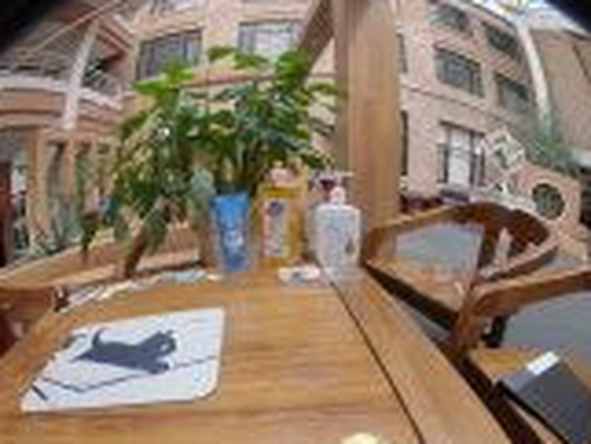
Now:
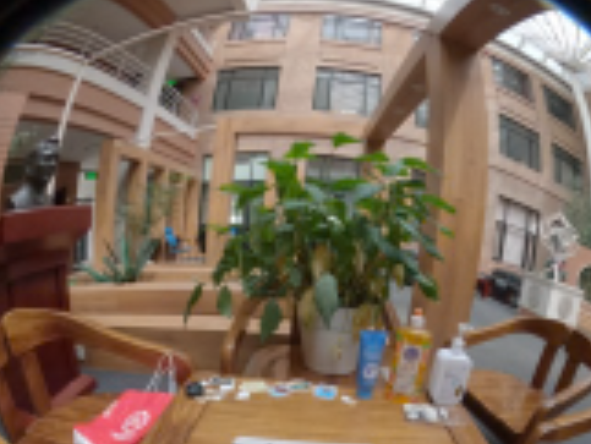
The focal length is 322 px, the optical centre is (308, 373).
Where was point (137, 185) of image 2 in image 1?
[66, 164]
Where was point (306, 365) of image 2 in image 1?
hidden
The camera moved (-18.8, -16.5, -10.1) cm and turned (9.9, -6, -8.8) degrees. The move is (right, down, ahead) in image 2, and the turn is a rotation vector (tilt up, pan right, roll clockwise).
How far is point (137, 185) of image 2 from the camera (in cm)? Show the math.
In image 1: (66, 164)
Lens distortion: too large to triangulate
Depth by eye ≈ 452.4 cm
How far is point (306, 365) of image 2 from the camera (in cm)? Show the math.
In image 1: hidden, so can't triangulate
Depth by eye ≈ 125.3 cm
